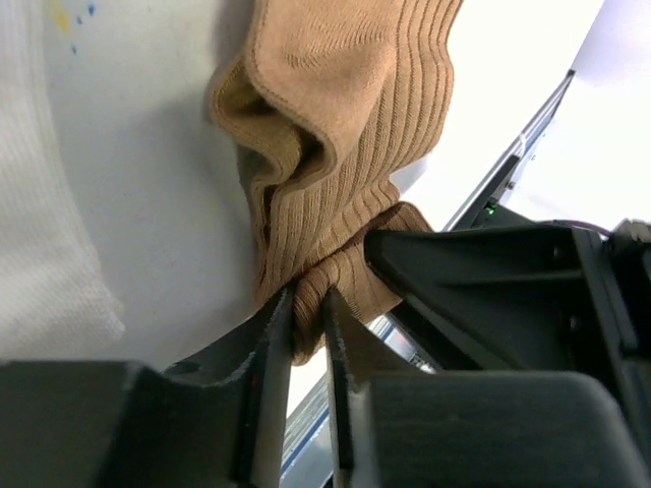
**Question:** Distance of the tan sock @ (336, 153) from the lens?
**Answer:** Roughly 9.6cm.

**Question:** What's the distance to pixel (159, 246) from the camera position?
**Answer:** Looks like 9.0cm.

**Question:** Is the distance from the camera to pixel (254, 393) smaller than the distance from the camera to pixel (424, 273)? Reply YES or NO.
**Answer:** YES

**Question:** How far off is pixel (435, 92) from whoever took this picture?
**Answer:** 12.1cm or so.

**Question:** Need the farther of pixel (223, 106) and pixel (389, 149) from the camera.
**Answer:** Pixel (389, 149) is the more distant one.

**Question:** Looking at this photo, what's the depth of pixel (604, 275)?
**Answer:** I'd estimate 13.0cm.

